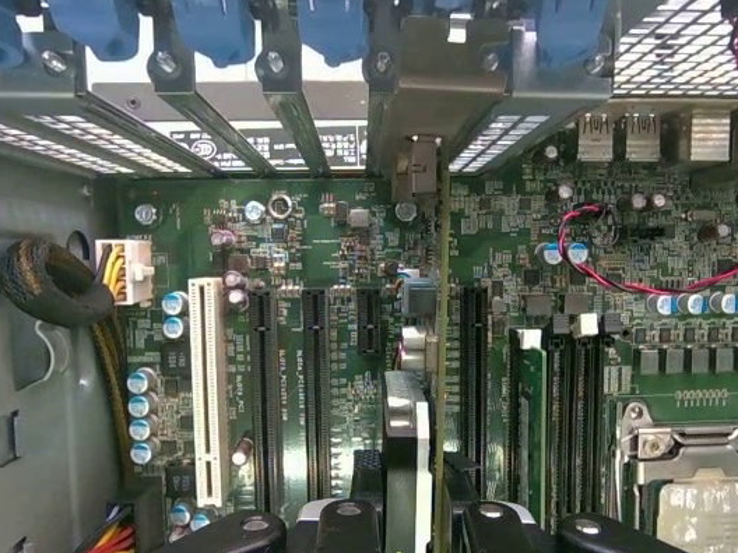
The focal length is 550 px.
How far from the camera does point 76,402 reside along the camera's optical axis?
19.3 centimetres

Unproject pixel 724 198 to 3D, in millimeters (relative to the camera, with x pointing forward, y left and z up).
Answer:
(216, -143, 31)

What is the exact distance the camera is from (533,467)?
0.213 meters

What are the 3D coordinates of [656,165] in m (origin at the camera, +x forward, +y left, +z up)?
(0.212, -0.112, 0.043)

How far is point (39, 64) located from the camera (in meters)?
0.104

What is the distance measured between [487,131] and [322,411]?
0.129 meters

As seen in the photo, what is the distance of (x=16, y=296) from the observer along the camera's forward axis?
0.494 feet

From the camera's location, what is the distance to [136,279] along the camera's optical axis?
19.7cm

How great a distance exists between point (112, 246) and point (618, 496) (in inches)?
8.52

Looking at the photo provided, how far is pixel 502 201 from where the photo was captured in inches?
8.50

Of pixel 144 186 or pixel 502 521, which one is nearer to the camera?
pixel 502 521

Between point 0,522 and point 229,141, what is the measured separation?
0.408ft

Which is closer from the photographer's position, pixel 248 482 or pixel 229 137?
pixel 229 137

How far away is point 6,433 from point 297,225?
0.379ft

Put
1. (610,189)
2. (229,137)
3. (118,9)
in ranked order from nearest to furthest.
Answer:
(118,9) < (229,137) < (610,189)

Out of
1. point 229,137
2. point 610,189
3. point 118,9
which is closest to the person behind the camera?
point 118,9

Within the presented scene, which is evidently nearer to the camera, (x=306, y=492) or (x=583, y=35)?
(x=583, y=35)

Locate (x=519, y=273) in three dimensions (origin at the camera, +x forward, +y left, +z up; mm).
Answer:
(217, -60, 1)

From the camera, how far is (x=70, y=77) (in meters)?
0.105

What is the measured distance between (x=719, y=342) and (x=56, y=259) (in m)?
0.242

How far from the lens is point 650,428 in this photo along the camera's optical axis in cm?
21.7

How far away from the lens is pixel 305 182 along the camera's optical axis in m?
0.215

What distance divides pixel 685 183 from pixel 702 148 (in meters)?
0.028
